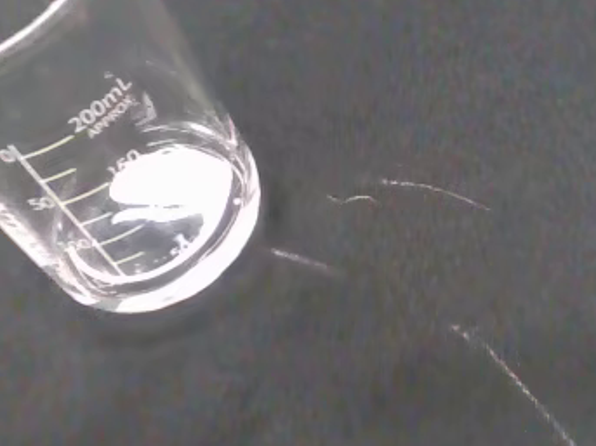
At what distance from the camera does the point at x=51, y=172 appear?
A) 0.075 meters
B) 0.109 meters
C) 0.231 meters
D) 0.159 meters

C

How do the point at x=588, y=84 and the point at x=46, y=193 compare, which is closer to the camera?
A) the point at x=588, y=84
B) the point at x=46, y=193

B

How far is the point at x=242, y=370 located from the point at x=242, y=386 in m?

0.004 meters

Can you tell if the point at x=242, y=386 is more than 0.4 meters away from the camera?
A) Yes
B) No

B

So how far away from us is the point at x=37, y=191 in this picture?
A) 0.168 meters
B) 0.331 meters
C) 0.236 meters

C

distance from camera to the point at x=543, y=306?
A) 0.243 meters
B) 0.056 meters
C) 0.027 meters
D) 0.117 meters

A

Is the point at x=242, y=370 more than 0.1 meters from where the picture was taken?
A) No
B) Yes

B

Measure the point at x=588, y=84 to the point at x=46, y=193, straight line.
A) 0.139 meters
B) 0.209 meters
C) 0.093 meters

A

